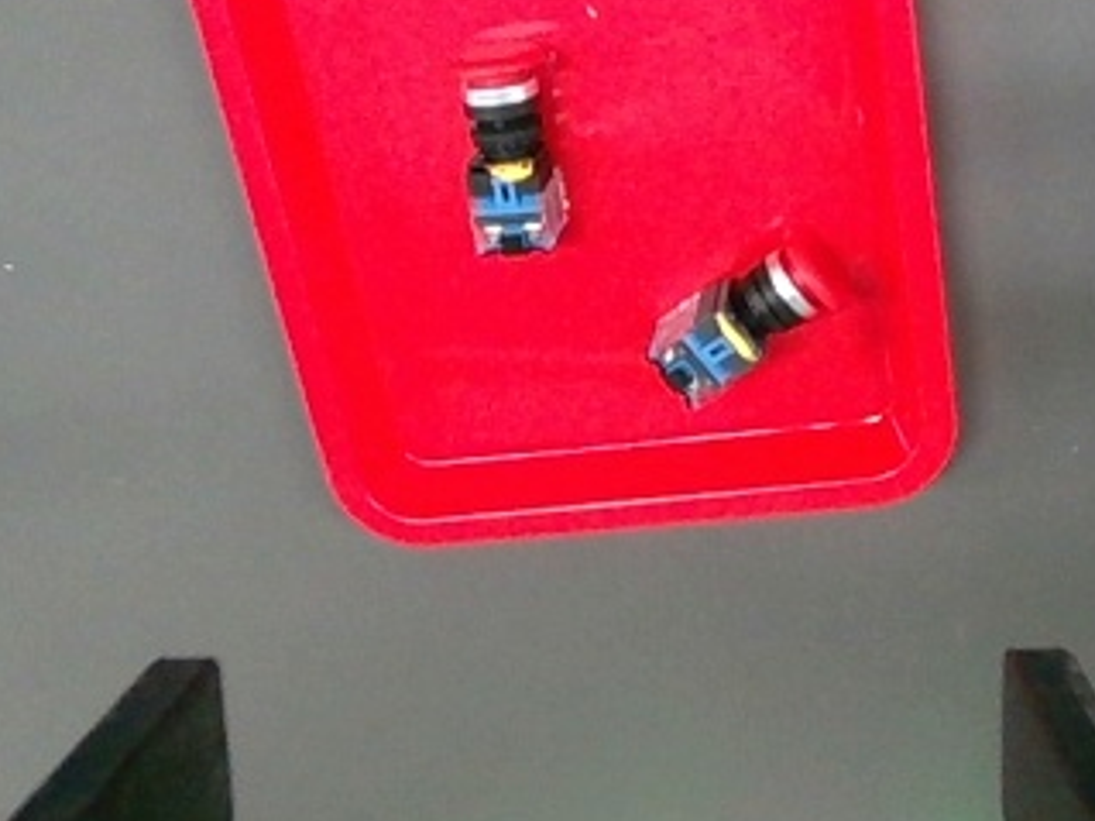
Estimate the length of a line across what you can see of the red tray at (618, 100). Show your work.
Physical span ≈ 26.7 cm
Endpoints: (238, 164), (915, 51)
Span in the image = √((915 - 238)² + (164 - 51)²) = 686 px
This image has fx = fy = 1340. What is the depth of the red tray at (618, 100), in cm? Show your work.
Depth = focal length · physical span / span in the image = 1340 · 26.7 / 686 = 52.2 cm
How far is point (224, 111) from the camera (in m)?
0.52
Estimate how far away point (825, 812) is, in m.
0.64
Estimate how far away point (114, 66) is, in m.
0.54
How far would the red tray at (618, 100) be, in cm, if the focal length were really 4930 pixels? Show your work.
Depth = focal length · physical span / span in the image = 4930 · 26.7 / 686 = 191.9 cm
